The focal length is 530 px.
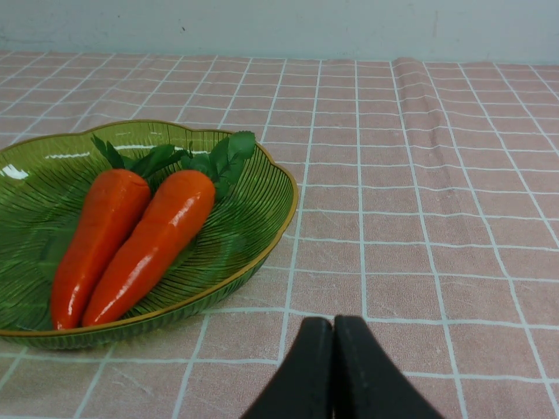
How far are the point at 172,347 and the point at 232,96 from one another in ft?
1.239

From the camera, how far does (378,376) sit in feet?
0.282

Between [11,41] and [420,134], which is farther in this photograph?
[11,41]

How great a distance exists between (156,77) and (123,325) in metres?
0.465

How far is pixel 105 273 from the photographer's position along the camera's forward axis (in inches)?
12.55

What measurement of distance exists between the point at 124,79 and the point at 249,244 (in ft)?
1.292

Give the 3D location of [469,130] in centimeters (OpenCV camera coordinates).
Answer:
(19.6, -8.2, 53.5)

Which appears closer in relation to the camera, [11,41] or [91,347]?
[91,347]

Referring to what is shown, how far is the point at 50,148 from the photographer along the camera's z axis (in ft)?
1.422

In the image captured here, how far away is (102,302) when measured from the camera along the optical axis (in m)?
0.302

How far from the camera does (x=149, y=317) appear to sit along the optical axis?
0.278 metres

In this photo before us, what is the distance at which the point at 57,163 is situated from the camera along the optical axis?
0.432m

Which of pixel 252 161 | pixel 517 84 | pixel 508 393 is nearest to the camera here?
pixel 508 393

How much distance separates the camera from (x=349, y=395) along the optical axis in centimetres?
8.7

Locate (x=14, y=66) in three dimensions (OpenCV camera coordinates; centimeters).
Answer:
(-34.2, -18.5, 71.6)

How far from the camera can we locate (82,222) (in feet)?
1.164

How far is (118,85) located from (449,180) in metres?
0.412

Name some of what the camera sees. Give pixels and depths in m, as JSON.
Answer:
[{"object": "carrots", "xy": [155, 244], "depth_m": 0.331}]
